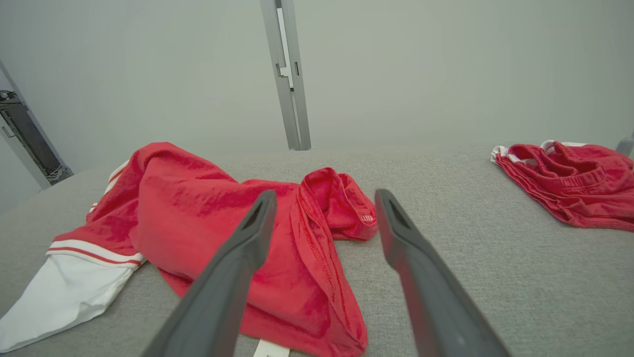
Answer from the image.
please estimate depth for the surface at (x=514, y=319)
(in centimetres) about 18.1 cm
depth from camera for the surface at (x=128, y=289)
(in centimetres) about 23.9 cm
Work out whether the surface at (x=281, y=274) or the surface at (x=253, y=175) is the more distant one. the surface at (x=253, y=175)
For this image, determine the depth of the surface at (x=268, y=87). (in centimetres) about 72.9 cm
